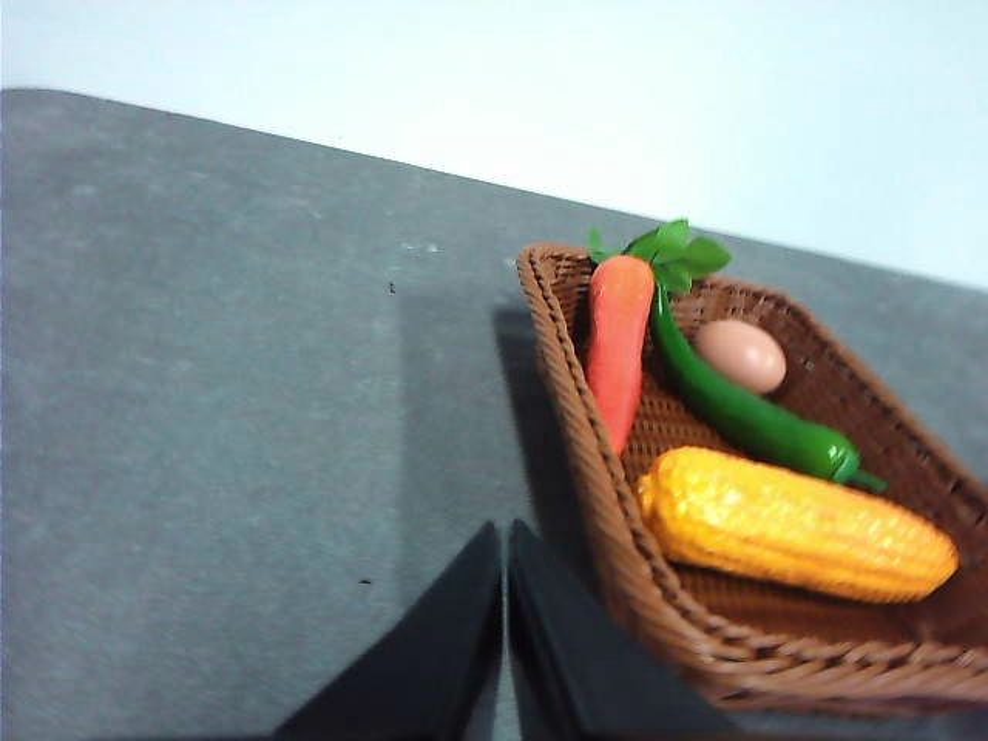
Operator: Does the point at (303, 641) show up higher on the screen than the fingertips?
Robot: No.
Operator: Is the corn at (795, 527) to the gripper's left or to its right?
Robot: Right.
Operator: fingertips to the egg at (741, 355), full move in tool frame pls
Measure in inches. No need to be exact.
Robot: Right: 6 in; down: 3 in; forward: 11 in.
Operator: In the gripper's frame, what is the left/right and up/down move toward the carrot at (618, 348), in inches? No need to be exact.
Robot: Right: 2 in; down: 2 in.
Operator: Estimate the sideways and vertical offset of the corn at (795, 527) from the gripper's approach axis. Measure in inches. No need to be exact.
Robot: Right: 4 in; down: 3 in.
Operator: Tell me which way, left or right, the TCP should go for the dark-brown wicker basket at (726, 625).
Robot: Right.
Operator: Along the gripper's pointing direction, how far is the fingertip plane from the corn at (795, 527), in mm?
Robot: 134 mm.
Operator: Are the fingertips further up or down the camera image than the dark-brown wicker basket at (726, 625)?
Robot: Up.
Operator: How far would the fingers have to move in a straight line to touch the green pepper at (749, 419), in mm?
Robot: 283 mm.
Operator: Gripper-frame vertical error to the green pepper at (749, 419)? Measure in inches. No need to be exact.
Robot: Down: 3 in.
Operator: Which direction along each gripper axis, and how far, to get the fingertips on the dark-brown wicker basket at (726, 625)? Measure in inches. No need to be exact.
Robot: Right: 2 in; down: 3 in; forward: 2 in.
